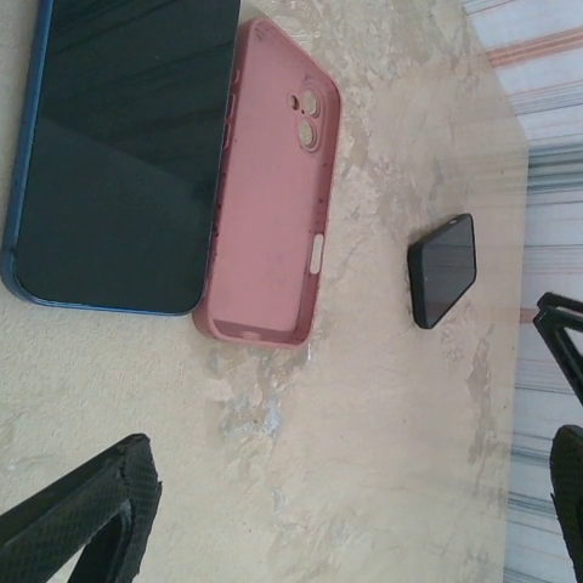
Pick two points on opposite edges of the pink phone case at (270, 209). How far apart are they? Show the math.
Actual span ≈ 15.4 cm
Edge pixels: (250, 341), (297, 44)
Span in the image = √((297 − 250)² + (341 − 44)²) = 301 px
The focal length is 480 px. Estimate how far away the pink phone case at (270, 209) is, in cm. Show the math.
Depth = focal length × actual span ÷ span in the image = 480 × 15.4 ÷ 301 = 24.6 cm
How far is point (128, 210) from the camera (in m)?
0.16
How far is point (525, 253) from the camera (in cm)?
80.6
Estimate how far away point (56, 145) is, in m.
0.14
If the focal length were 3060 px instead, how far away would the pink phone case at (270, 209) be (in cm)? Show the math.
Depth = focal length × actual span ÷ span in the image = 3060 × 15.4 ÷ 301 = 156.6 cm
